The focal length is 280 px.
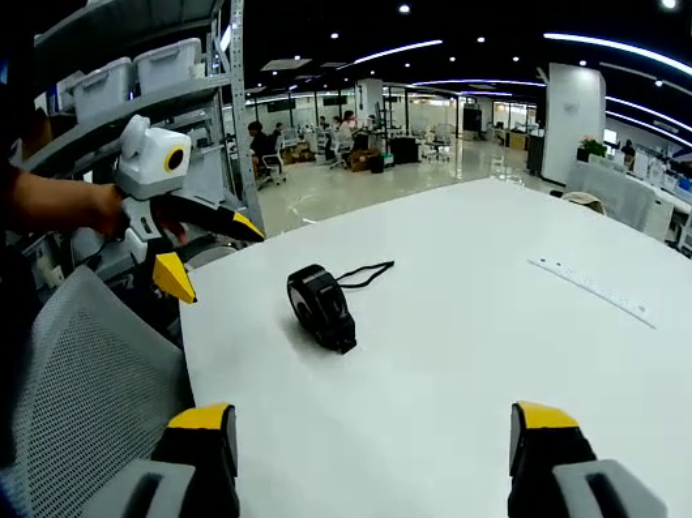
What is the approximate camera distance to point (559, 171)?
3.627 meters

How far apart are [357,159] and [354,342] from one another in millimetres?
4797

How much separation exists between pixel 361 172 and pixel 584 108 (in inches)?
168.44

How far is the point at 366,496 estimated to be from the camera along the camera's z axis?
16.1 cm

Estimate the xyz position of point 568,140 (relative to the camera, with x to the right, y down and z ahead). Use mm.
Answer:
(3740, -2180, 3280)

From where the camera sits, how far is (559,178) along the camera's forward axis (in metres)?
3.652

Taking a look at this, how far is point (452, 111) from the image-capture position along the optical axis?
5.370 m

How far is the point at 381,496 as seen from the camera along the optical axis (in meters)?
0.159

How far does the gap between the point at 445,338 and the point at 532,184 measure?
178.46 inches

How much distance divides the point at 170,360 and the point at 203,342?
0.058 metres

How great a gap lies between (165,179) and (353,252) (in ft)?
1.187

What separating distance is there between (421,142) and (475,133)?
4.462ft

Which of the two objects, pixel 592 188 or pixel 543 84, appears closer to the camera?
pixel 592 188

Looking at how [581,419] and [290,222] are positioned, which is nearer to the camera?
[581,419]

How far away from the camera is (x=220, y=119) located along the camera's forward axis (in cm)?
127.4

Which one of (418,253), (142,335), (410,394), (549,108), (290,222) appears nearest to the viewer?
(410,394)

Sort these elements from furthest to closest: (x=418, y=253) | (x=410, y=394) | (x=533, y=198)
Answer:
(x=533, y=198) → (x=418, y=253) → (x=410, y=394)

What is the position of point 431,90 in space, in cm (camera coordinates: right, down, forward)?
(187.2, -400.1, 537.8)

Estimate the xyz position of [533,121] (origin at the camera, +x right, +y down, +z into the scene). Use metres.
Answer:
(3.968, -3.133, 4.468)

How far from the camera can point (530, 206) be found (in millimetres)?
704

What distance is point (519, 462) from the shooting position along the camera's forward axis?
6.0 centimetres

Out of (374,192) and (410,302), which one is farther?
(374,192)

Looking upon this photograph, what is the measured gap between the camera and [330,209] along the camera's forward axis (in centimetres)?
317.4
